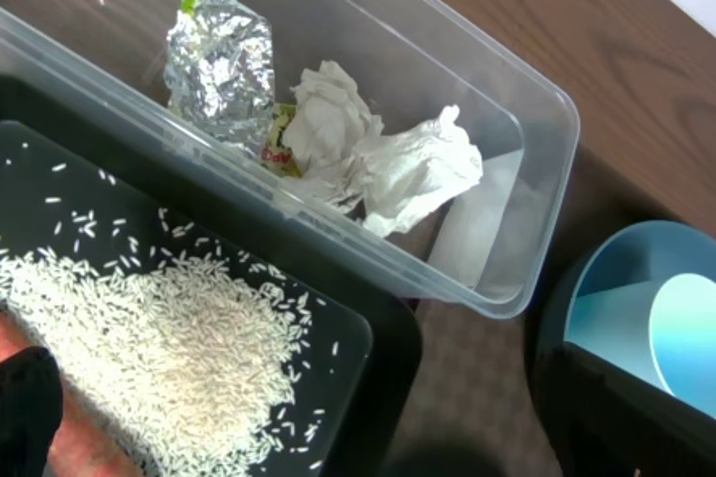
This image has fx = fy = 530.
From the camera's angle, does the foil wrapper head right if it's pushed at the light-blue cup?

yes

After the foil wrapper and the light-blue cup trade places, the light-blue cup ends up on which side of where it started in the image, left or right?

left

